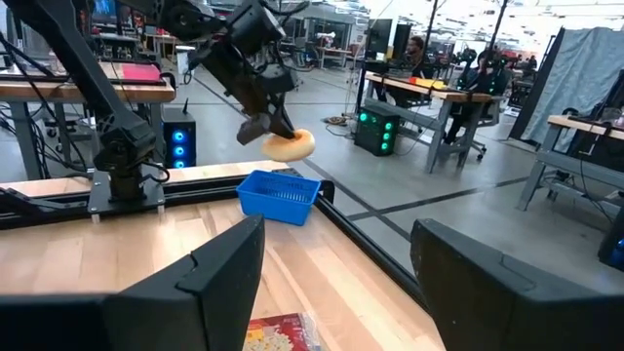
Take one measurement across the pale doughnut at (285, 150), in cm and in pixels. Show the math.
Physical size: about 10.0 cm
Opposite edges: (262, 152), (314, 142)
Size in the image = sqrt((314 - 262)^2 + (152 - 142)^2) = 53 px
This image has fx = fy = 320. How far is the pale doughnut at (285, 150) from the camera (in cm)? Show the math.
Depth = focal length * physical size / size in the image = 320 * 10.0 / 53 = 60.4 cm
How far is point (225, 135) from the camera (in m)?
3.610
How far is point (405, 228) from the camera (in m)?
2.278
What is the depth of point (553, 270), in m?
2.021
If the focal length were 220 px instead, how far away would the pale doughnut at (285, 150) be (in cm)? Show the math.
Depth = focal length * physical size / size in the image = 220 * 10.0 / 53 = 41.5 cm
